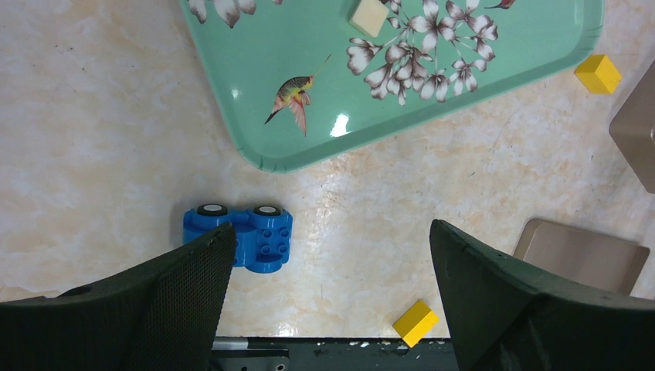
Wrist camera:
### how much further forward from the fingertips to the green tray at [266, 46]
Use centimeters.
18.6 cm

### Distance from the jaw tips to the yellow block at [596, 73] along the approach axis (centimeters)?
28.3 cm

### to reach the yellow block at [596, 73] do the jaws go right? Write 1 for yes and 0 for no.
1

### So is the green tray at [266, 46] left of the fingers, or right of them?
Left

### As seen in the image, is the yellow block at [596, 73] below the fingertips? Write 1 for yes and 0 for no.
0

